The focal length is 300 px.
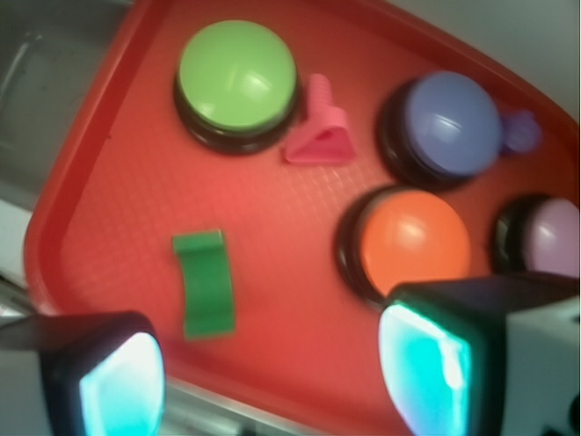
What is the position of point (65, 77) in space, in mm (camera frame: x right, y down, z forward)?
(-161, -111, 214)

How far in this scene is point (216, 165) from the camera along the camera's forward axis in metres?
0.215

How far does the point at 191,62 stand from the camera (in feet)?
0.606

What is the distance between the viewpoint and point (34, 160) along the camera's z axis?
0.683 ft

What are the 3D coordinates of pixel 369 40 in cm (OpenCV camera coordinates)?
(7.5, -14.5, 23.1)

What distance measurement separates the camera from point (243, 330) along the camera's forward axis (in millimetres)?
206

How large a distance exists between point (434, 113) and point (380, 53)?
74 millimetres

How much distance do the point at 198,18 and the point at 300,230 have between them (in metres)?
0.179

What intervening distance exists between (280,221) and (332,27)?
159 mm

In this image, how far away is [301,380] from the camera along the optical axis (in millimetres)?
208

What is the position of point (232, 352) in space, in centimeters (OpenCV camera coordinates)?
(-3.0, 9.0, 20.4)

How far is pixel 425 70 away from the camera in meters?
0.232

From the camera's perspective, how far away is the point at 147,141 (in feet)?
0.694

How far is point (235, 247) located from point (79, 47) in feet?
0.647

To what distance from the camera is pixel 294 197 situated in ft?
0.718

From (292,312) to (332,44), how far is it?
0.207 m

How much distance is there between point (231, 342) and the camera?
204 millimetres

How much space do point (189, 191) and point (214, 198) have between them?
0.019 meters
